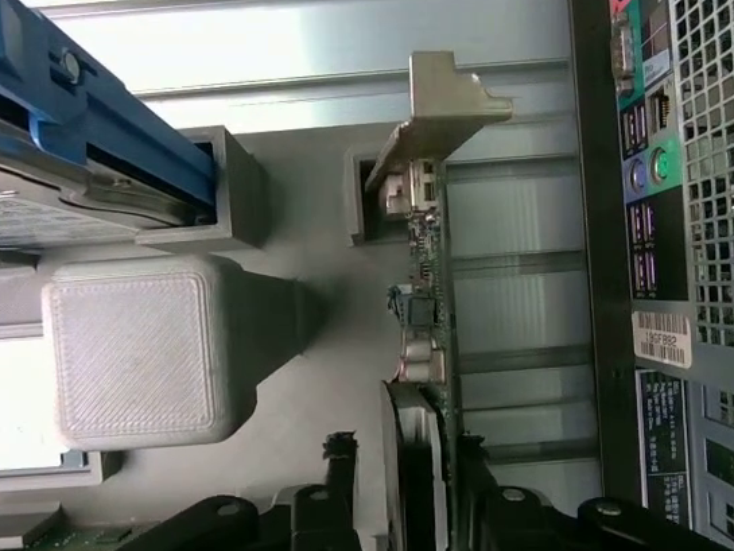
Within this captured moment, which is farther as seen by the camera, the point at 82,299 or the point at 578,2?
the point at 578,2

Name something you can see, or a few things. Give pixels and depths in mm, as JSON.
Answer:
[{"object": "gpu", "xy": [428, 348], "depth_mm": 147}, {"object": "tray", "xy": [315, 420], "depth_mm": 216}]

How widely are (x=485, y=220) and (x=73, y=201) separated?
0.15m

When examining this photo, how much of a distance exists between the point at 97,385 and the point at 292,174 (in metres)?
0.15

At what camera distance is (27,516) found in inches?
8.26

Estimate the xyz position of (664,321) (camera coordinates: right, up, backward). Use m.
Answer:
(0.102, -0.016, -0.179)

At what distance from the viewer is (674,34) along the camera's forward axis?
16.5cm

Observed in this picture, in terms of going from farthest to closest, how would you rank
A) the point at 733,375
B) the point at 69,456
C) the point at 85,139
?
1. the point at 69,456
2. the point at 733,375
3. the point at 85,139

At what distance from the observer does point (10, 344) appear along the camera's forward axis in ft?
0.67

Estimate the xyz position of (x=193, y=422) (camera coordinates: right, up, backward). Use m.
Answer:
(-0.025, -0.021, -0.076)

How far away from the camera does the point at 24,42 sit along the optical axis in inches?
3.26

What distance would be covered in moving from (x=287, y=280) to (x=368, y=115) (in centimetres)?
7.8

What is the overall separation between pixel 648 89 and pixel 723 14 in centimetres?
3.7

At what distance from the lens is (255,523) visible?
3.81 inches

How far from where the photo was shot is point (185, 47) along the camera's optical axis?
0.746 feet

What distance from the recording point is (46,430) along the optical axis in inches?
7.97

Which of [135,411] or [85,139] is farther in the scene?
[85,139]

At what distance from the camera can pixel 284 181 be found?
0.723ft
